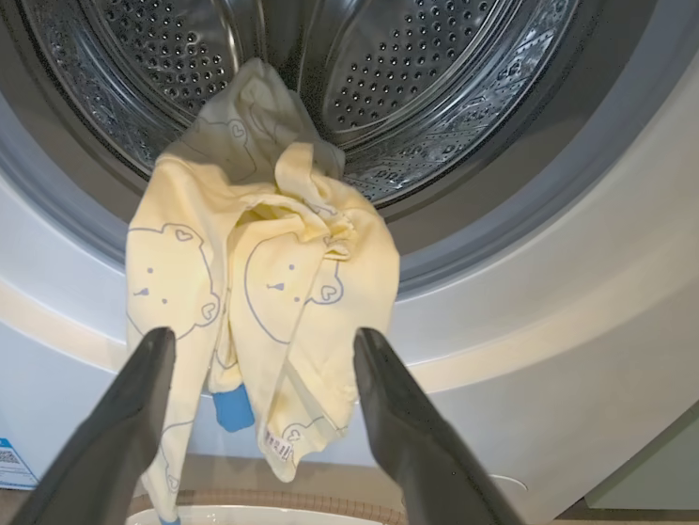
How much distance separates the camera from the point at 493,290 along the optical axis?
288 millimetres

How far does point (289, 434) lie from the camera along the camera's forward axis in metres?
0.305

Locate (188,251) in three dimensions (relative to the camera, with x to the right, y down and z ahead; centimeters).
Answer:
(-8.9, -0.6, 24.5)

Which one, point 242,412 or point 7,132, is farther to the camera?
point 242,412

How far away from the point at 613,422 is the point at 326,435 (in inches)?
8.46

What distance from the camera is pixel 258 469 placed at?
0.386 m

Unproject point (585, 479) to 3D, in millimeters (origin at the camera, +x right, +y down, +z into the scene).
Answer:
(205, 190, 427)

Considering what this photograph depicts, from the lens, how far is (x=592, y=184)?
0.246 m

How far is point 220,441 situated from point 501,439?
22.0cm

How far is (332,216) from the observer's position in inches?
10.92

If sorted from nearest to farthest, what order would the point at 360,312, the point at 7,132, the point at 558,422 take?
the point at 7,132 → the point at 360,312 → the point at 558,422

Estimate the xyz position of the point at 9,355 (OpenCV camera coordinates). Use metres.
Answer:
(-0.232, 0.064, 0.277)

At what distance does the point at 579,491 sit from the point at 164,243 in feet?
1.421

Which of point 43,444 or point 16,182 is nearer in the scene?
point 16,182

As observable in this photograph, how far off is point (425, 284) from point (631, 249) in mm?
108

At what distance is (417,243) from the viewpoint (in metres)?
0.274

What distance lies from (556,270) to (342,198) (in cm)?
12.7

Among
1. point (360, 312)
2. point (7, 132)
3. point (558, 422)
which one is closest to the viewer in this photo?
point (7, 132)

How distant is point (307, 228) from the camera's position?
0.275 meters

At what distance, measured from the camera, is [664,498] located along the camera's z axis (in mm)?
458

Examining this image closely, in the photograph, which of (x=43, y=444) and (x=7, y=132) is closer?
(x=7, y=132)

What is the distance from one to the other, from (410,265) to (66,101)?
0.227 meters

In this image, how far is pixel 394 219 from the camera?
1.004ft
